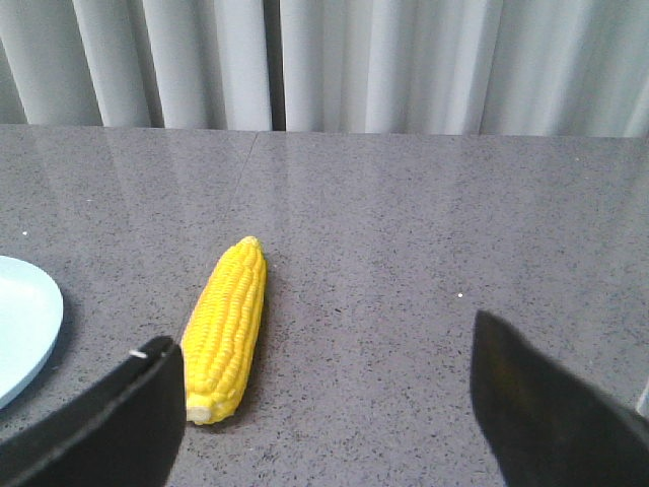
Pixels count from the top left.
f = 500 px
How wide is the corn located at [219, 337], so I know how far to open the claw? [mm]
Around 47 millimetres
